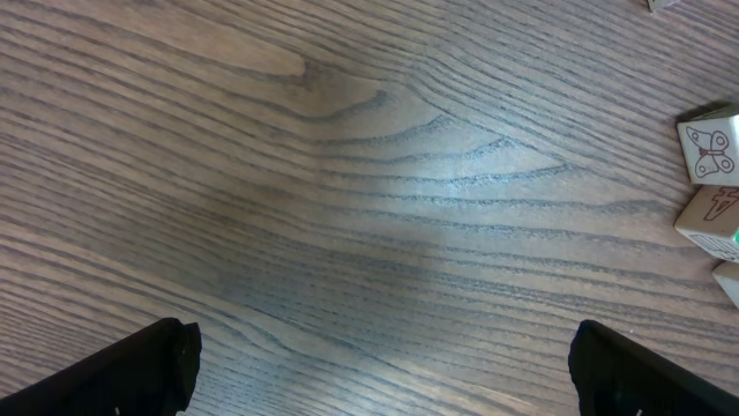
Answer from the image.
The separation between the fingertips and the cube near (709, 133) measures 17.6 cm.
